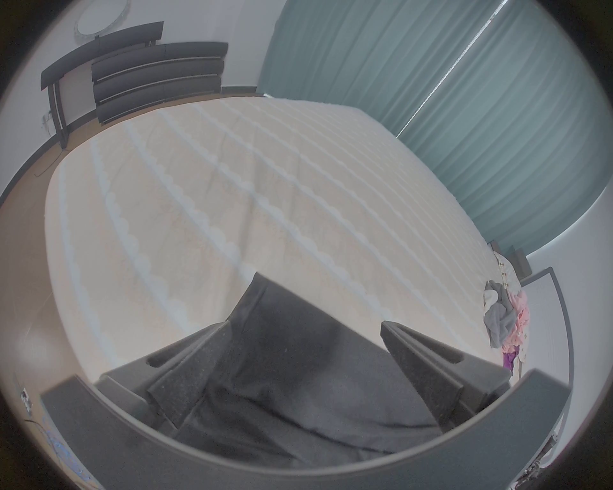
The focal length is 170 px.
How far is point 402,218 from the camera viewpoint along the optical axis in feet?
1.13

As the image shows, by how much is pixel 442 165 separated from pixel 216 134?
151.9 cm

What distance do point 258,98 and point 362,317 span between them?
24.61 inches

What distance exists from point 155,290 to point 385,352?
0.26m

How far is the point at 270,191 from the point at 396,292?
24.1 centimetres

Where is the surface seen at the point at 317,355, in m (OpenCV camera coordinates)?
(0.011, 0.107, 0.143)

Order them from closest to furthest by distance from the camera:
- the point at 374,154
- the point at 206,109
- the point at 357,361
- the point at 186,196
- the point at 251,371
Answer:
the point at 251,371 → the point at 357,361 → the point at 186,196 → the point at 206,109 → the point at 374,154

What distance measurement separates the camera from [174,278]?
0.431 ft

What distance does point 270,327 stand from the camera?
14.1 centimetres

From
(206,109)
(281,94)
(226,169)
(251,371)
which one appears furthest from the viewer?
(281,94)

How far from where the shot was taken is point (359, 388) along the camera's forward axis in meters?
0.14

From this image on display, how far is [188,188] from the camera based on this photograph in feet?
0.59

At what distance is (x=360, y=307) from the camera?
196 millimetres

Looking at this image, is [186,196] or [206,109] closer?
[186,196]

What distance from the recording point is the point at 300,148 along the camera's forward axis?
0.32m

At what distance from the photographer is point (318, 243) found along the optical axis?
0.711 feet

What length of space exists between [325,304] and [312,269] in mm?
44

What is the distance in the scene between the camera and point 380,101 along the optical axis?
3.326 ft

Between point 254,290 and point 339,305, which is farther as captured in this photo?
point 339,305

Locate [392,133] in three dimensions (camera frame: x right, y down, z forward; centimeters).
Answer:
(72.2, -92.8, 111.7)

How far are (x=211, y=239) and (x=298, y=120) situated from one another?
0.42m

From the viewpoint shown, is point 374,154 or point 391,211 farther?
point 374,154

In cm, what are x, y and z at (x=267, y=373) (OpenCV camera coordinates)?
(-3.3, 11.2, 12.0)
